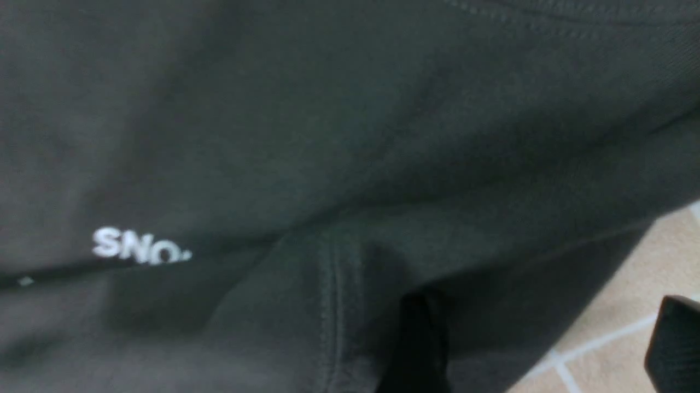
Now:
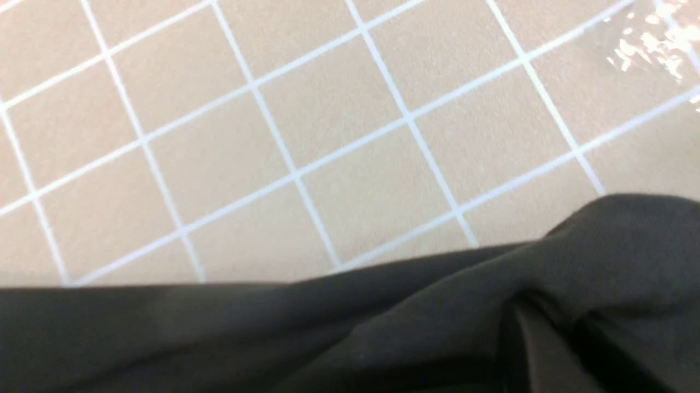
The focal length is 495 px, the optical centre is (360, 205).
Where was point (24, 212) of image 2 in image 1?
out of view
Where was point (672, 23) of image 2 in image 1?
out of view
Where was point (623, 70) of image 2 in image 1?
out of view
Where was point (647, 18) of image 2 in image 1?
out of view
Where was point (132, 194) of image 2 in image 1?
out of view
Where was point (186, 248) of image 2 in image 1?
out of view
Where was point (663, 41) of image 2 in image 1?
out of view
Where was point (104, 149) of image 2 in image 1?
out of view
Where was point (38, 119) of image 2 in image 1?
out of view
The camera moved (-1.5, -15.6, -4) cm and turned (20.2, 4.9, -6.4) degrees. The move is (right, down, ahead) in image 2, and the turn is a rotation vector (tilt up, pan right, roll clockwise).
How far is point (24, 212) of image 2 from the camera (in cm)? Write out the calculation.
Match in image 1: out of view, so can't triangulate
Depth by eye ~ 18.8 cm
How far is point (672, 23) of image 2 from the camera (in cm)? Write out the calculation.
Match in image 1: out of view, so can't triangulate
Depth by eye ~ 17.8 cm
